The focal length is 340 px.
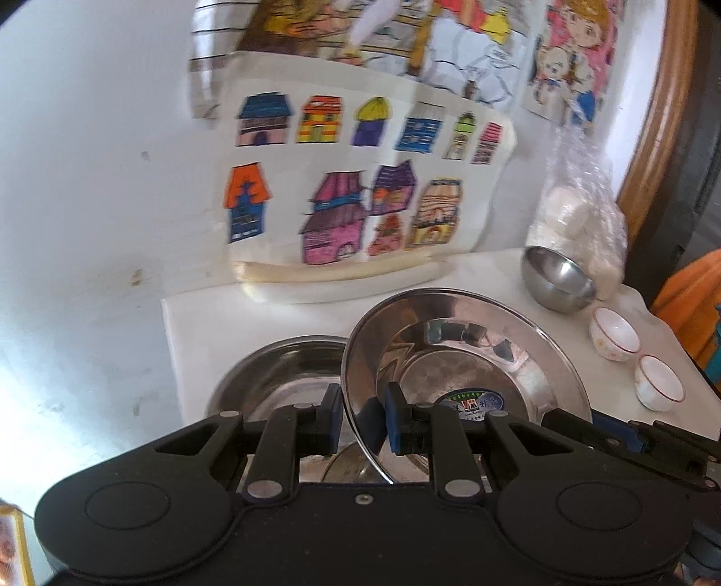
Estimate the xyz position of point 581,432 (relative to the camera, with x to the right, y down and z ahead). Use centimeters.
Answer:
(11.7, 6.5, 14.6)

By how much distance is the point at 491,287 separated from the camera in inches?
16.95

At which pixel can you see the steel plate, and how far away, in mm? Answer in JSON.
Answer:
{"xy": [463, 356], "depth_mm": 206}

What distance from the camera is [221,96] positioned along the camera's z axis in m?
0.213

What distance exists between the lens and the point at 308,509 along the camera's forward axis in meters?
0.055

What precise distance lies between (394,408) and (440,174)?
34.2 centimetres

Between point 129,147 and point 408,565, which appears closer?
point 408,565

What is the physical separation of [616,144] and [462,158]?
0.437 m

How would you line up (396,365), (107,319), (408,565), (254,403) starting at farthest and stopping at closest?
(107,319) → (254,403) → (396,365) → (408,565)

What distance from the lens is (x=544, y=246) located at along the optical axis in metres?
0.470

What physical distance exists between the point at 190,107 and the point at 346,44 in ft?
0.470

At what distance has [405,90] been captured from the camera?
283 mm

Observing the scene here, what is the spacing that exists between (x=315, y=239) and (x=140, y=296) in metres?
0.197

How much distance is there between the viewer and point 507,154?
0.401m

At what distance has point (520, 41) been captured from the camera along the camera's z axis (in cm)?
28.5

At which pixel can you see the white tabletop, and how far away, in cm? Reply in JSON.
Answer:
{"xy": [216, 324], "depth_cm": 28.7}

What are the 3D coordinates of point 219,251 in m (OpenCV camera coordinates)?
(-0.142, -0.058, 0.307)

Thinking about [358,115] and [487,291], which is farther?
[487,291]

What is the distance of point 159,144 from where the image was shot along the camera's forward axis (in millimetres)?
214
